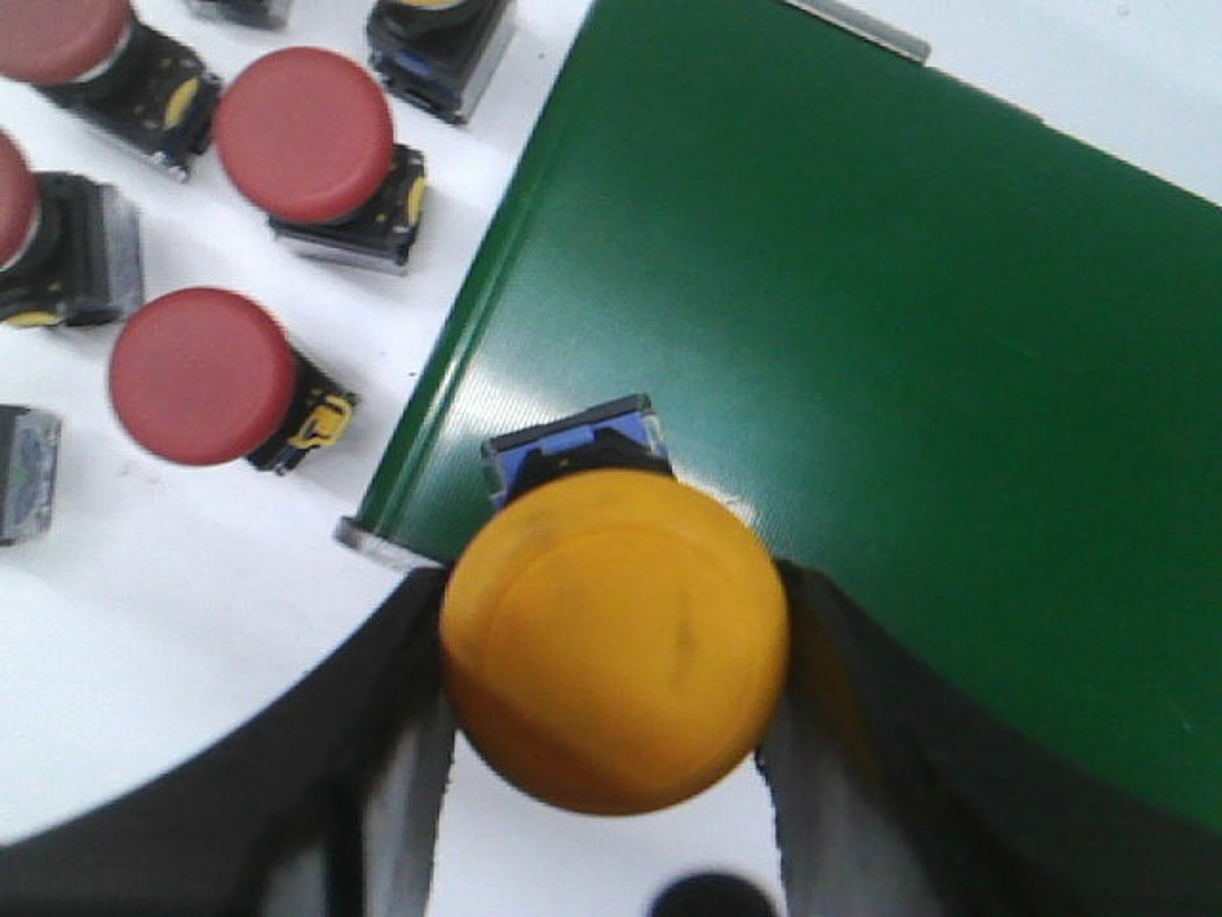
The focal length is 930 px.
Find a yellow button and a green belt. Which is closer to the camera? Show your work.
Yellow button: pixel (615, 640), depth: about 10.1 cm
Green belt: pixel (900, 383), depth: about 22.0 cm
Depths: 10.1 < 22.0
Closer to the camera: yellow button
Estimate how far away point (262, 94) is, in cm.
20.4
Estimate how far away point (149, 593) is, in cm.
26.9
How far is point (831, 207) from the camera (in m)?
0.221
